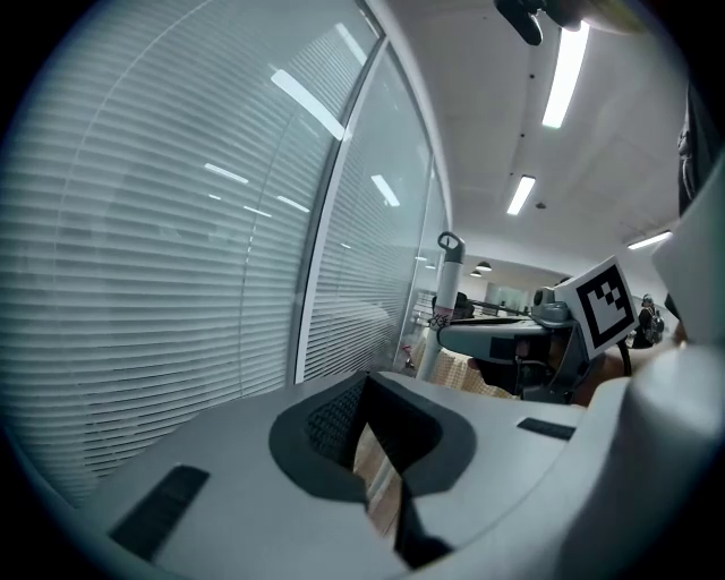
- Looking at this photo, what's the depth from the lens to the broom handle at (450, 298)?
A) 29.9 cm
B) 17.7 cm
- B) 17.7 cm
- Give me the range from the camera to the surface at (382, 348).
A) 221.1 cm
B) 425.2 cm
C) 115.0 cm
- C) 115.0 cm
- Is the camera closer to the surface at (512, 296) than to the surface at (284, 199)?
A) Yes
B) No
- B) No
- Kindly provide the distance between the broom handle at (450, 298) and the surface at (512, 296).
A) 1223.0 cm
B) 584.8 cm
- B) 584.8 cm
